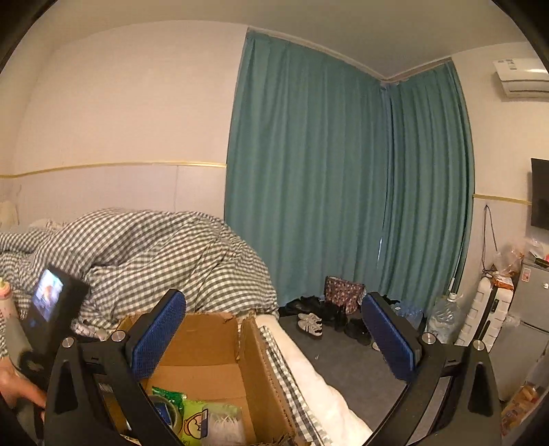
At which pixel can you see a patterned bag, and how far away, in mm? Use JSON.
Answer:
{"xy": [343, 292], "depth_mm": 1802}

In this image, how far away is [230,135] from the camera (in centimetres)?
135.1

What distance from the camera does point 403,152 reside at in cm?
177.3

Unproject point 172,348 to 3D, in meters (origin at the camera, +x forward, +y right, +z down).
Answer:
(0.364, -0.218, 0.252)

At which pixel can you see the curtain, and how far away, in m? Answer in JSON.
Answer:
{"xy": [326, 172], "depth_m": 1.701}

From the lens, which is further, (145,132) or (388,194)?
(388,194)

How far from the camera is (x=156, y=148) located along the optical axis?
1177mm

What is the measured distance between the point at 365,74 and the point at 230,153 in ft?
5.786

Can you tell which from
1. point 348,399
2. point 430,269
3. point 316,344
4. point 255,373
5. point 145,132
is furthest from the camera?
point 430,269

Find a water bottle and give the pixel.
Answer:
(444, 316)

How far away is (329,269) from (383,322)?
74.65 inches

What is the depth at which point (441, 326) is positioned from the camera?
99.8cm

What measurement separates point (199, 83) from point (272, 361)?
1.645m

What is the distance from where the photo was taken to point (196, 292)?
0.532 metres

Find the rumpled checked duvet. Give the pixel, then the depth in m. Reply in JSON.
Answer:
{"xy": [154, 247], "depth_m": 0.559}

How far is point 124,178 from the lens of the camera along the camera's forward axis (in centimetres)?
113.0

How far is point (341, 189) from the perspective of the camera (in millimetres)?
1780

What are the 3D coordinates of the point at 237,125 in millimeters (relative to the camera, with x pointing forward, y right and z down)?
(1355, -265, -741)

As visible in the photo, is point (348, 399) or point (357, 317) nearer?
point (348, 399)

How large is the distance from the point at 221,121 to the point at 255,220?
2.489 ft

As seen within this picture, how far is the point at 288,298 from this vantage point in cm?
178.3
